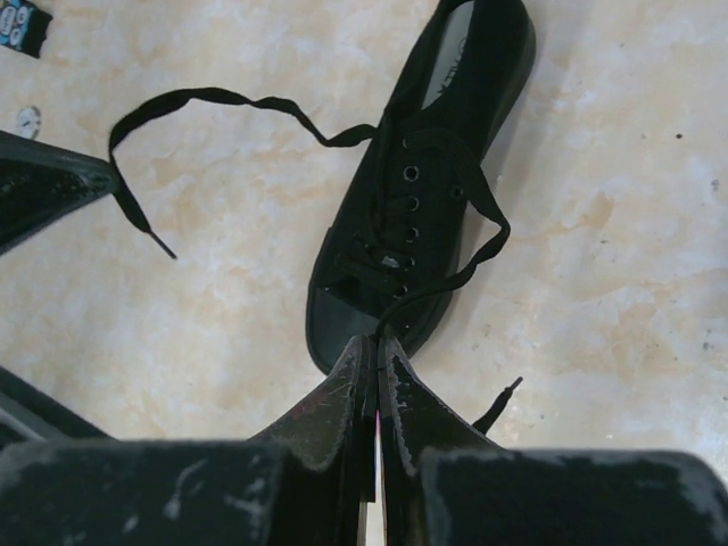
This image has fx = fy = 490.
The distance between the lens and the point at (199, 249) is 16.3 in.
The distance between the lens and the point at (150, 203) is 17.5 in.
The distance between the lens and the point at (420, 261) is 10.9 in.
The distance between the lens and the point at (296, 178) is 14.6 in.
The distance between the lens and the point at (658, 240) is 10.0 in.
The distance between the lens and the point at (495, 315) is 11.6 in.
